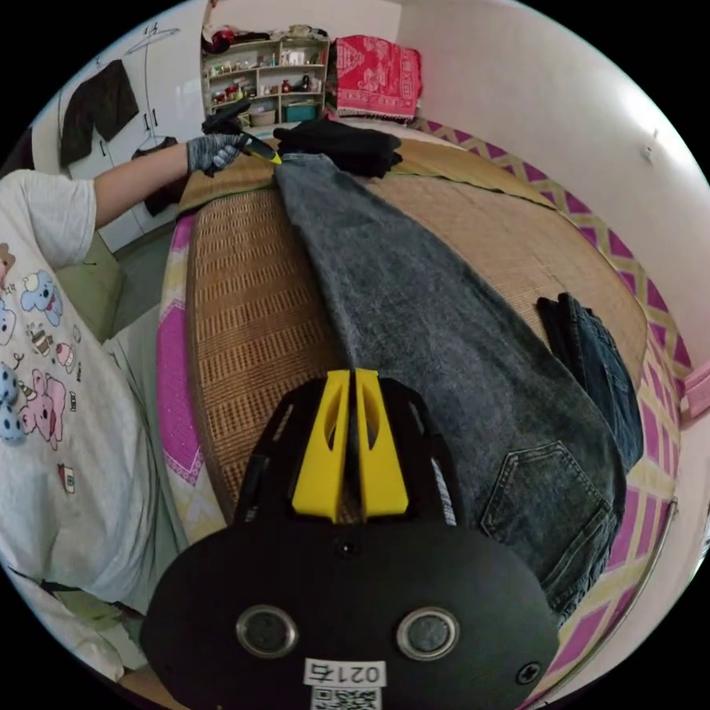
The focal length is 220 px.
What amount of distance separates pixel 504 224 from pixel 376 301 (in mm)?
588

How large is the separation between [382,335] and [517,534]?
0.275 metres

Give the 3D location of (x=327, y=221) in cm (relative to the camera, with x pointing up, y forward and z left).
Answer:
(25.3, 38.7, 5.1)

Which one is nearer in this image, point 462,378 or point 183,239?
point 462,378

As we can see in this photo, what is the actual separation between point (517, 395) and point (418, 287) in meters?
0.202

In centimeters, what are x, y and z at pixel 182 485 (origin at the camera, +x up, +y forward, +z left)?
(-13.0, 16.6, 17.9)

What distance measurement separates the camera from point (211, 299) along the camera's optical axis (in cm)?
28.2

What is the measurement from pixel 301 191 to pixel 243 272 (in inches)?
11.39

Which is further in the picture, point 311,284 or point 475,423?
point 311,284

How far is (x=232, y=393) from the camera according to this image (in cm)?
22.0

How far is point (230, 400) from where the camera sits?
216 mm

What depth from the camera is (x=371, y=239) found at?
0.367 metres

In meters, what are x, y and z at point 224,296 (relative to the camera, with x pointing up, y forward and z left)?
(0.085, 0.285, 0.184)

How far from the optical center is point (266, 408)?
8.45 inches

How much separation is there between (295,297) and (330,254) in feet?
0.328

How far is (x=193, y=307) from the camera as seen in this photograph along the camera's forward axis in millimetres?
275

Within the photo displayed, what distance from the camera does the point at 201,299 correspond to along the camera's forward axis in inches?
11.08

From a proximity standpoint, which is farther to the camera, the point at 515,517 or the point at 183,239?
the point at 183,239

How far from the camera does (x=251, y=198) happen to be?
1.422 ft

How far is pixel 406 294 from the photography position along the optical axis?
0.306m

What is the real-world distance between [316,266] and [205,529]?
1.150 feet
